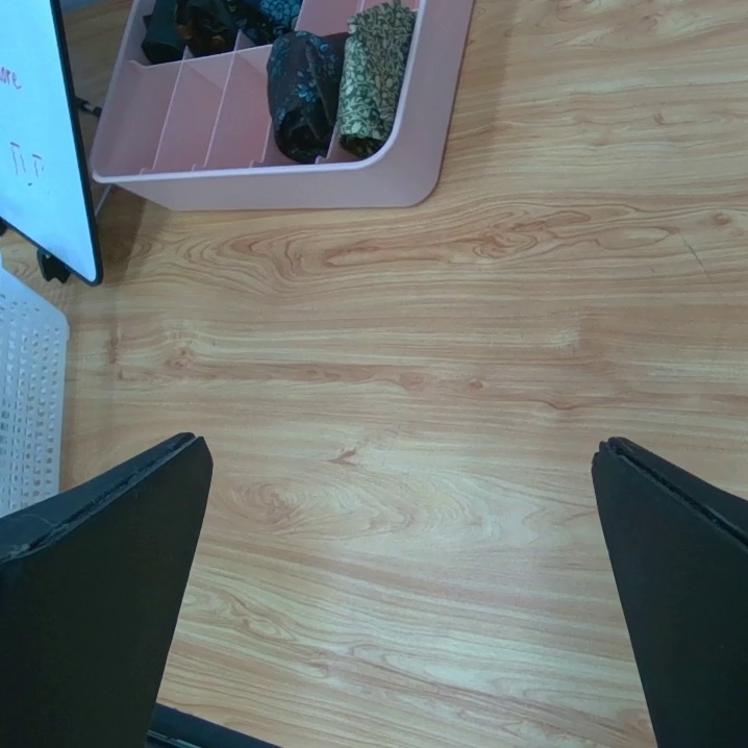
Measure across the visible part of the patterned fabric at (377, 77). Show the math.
True size ~ 4.0 cm
Edge pixels: (342, 70), (401, 82)
Size in pixels = sqrt((401 - 342)**2 + (82 - 70)**2) = 60 px
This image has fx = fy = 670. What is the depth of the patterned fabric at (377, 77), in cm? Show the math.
Distance = focal length * true size / size in pixels = 670 * 4.0 / 60 = 44.7 cm
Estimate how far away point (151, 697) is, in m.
0.120
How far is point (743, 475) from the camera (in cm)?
37.0
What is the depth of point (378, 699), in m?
0.438
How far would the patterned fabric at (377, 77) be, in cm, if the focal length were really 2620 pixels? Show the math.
Distance = focal length * true size / size in pixels = 2620 * 4.0 / 60 = 174.7 cm
